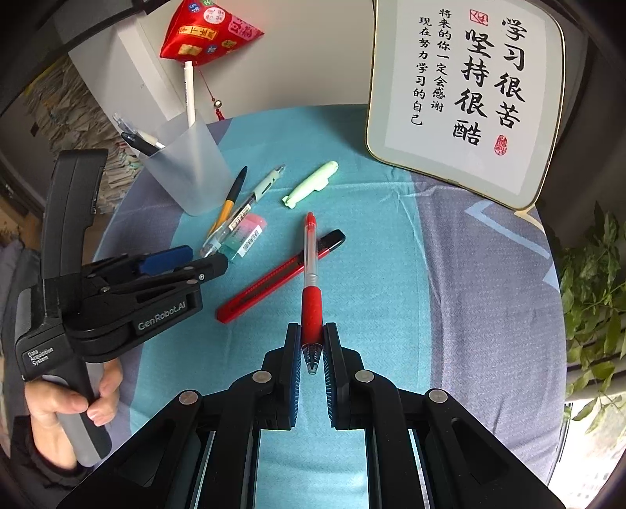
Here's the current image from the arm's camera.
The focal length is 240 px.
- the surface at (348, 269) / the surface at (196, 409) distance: 14.8 cm.
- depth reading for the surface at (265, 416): 6.8 cm.
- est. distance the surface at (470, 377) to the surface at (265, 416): 14.8 cm.
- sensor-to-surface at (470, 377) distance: 13.2 cm.
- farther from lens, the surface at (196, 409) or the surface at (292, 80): The surface at (292, 80).
